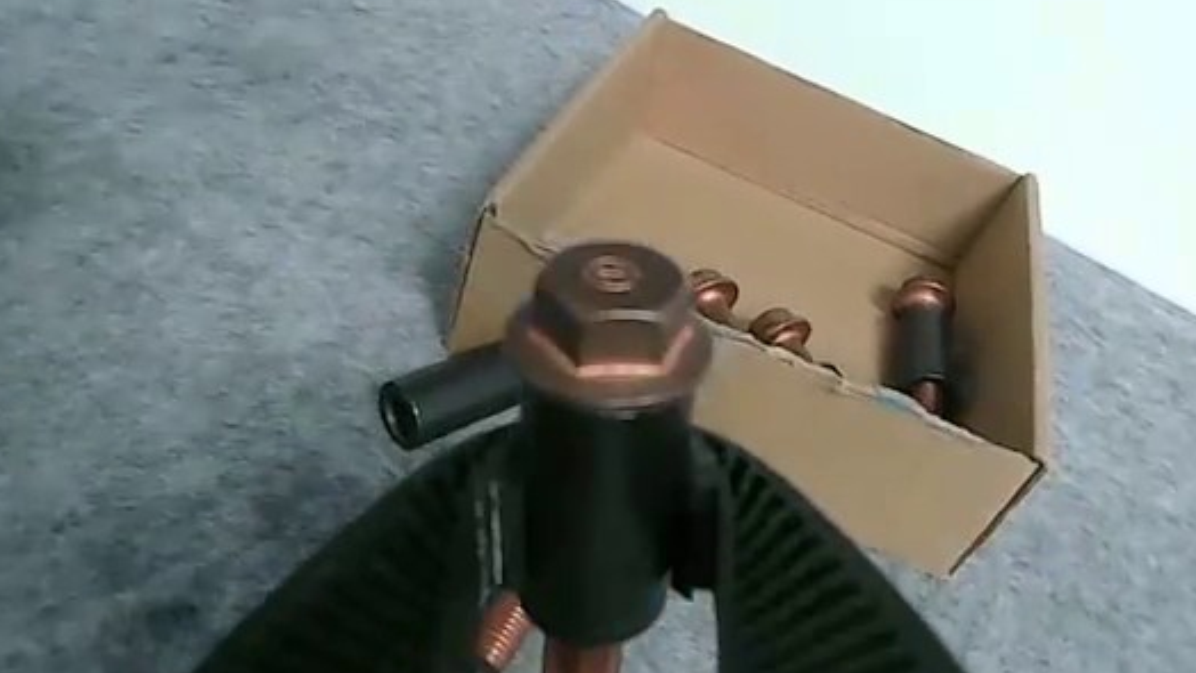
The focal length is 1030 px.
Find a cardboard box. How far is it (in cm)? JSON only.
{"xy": [692, 151], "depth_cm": 39.8}
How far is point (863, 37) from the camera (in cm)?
45.4
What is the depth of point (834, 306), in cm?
35.4
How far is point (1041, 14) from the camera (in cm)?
41.8
